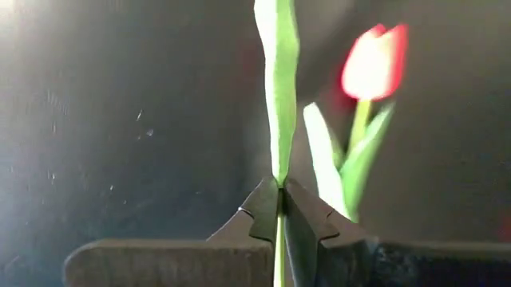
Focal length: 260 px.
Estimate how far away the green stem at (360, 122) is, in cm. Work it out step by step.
Real size ~ 3.5 cm
Endpoints: (355, 146), (365, 99)
Apparent size = sqrt((365 - 355)**2 + (146 - 99)**2) = 48 px
Depth = focal length * real size / apparent size = 260 * 3.5 / 48 = 19.0 cm
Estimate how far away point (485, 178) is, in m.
0.189
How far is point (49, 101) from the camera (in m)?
0.174
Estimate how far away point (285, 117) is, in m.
0.113
